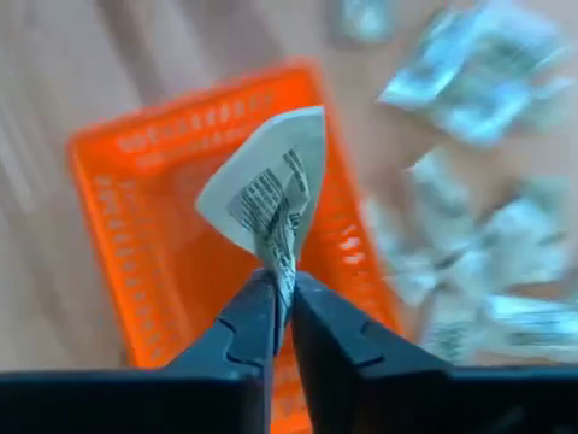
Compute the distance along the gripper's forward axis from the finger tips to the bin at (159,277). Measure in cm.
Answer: approximately 8.7 cm
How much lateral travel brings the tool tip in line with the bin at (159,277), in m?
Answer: left 0.058 m
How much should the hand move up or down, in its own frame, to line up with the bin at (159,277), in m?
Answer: down 0.047 m
